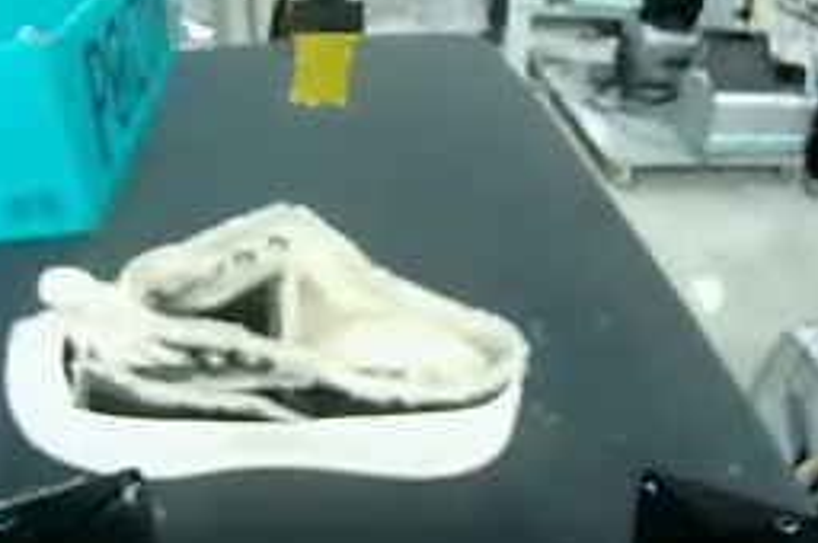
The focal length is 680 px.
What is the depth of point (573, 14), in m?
3.069
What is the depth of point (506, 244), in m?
0.464
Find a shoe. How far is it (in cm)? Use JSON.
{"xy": [416, 404], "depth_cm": 29.1}
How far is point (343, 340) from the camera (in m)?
0.342
